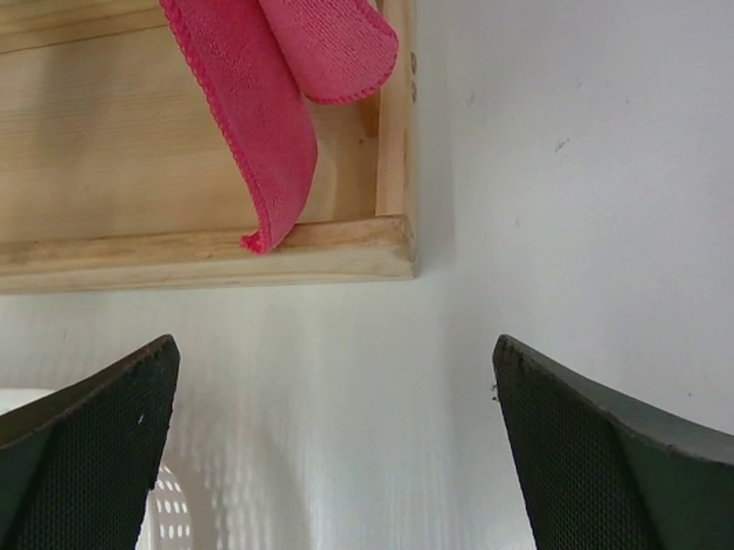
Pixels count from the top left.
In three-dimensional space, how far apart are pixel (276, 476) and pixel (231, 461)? 2.8cm.
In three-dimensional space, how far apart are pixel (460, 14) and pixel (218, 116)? 25.3cm.
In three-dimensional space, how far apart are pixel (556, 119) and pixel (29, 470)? 32.4cm.
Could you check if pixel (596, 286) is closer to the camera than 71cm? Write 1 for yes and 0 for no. 1
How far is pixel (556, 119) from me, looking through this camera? 32.8cm.
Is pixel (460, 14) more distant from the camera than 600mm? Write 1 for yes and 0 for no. 0
